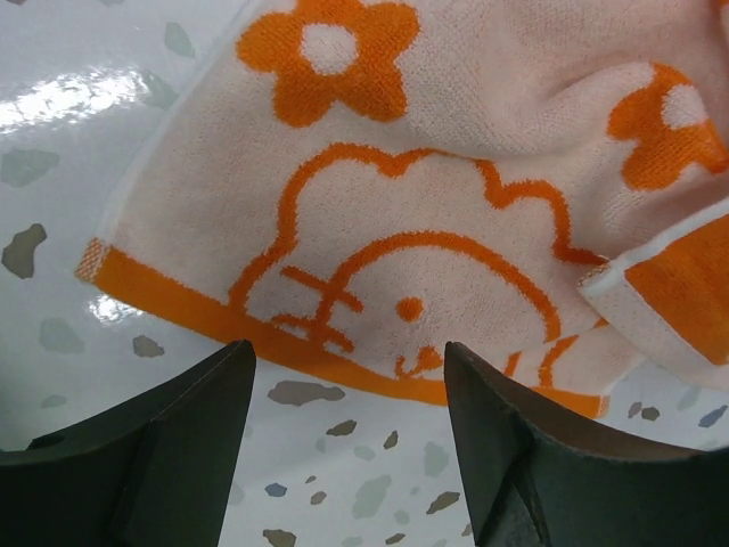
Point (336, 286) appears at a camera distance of 169 mm.
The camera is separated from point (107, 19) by 125 mm.
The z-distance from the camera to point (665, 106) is 144 mm.
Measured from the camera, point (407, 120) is 139 mm away.
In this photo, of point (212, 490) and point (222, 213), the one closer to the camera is point (212, 490).
